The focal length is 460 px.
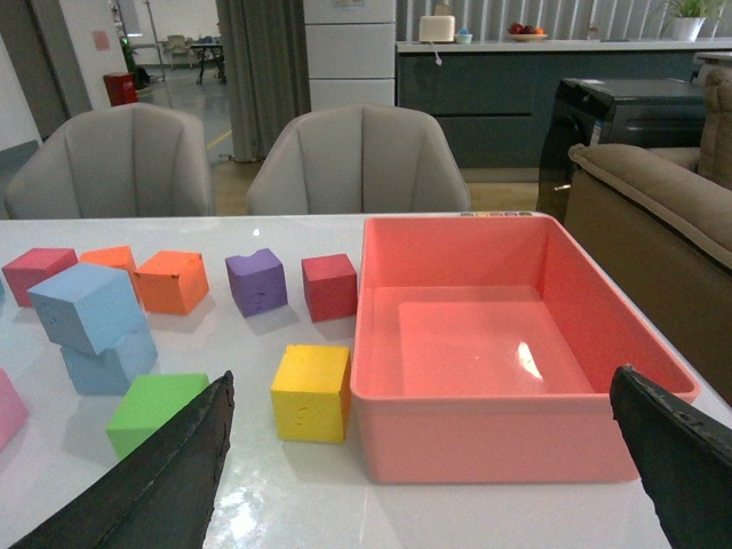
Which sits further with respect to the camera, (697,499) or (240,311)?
(240,311)

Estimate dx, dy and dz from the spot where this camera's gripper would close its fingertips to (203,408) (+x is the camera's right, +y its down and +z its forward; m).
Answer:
(-0.039, 0.002, -0.015)

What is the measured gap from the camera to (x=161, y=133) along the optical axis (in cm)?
102.4

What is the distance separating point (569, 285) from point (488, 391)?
167 millimetres

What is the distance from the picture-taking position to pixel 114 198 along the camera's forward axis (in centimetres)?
106.0

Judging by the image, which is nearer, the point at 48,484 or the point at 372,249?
the point at 48,484

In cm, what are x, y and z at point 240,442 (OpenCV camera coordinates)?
(-11.6, 14.9, 41.5)

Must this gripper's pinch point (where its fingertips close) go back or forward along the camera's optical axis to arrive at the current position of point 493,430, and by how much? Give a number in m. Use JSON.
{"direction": "forward", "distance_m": 0.234}

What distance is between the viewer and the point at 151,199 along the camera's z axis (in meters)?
1.062

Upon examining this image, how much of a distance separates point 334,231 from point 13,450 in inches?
21.22

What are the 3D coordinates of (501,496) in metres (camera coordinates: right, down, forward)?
(0.108, 0.175, 0.365)

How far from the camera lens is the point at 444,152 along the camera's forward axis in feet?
3.298

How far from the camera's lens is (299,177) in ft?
3.410

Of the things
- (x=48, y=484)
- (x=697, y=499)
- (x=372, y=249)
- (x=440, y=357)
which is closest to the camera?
(x=697, y=499)

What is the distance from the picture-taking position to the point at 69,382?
48.7 centimetres

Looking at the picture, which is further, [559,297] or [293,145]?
[293,145]

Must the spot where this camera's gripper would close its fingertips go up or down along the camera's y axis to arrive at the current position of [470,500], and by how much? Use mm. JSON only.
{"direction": "down", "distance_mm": 154}

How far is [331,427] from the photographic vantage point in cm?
39.7

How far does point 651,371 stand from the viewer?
1.192ft

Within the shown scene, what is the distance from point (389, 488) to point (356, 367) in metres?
0.113

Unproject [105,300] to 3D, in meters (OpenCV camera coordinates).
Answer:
(-0.247, 0.019, 0.428)

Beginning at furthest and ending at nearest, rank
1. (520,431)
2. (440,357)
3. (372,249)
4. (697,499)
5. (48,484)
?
1. (372,249)
2. (440,357)
3. (48,484)
4. (520,431)
5. (697,499)

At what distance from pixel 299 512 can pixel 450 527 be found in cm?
11.7

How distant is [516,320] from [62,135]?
1036 millimetres

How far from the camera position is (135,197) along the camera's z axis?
1.074m

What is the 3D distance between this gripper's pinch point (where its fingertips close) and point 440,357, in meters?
0.425

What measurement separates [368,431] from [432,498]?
8.5 centimetres
